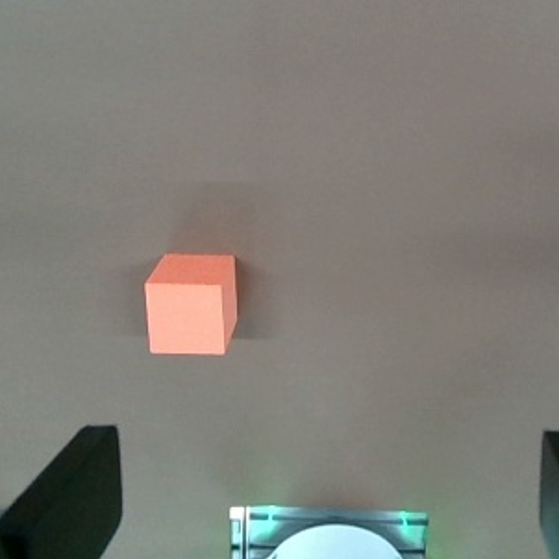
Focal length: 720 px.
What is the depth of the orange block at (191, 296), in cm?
59.8
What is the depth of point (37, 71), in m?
0.562
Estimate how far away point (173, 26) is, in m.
0.554
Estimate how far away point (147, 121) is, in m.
0.577
